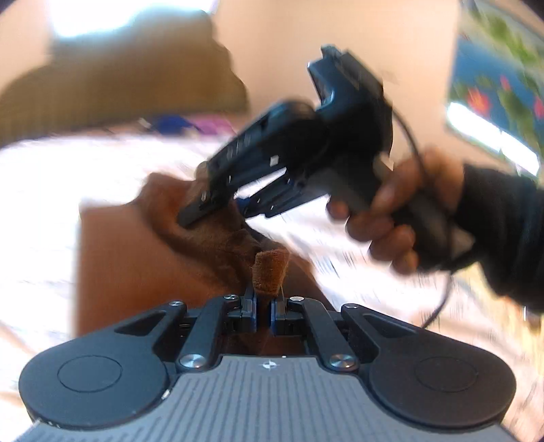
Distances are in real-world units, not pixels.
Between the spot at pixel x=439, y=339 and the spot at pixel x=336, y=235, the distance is 33 cm.
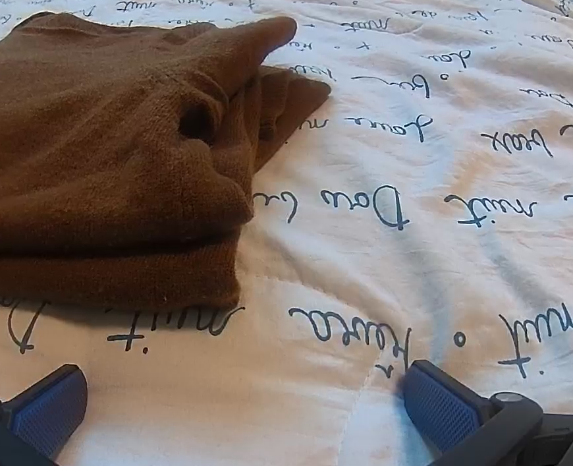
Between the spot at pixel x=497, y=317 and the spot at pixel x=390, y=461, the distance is 7 cm.
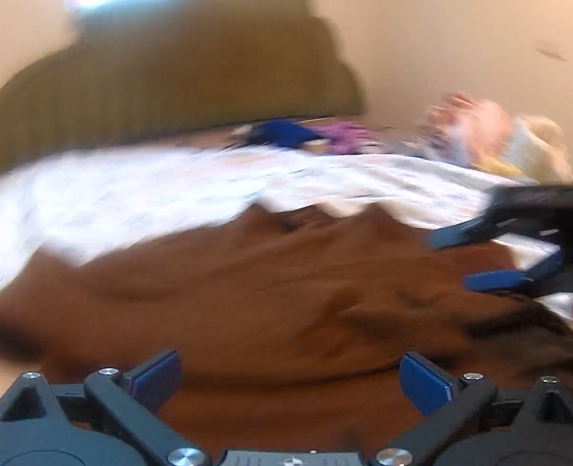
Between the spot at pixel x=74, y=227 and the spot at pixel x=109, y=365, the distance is 23 cm.
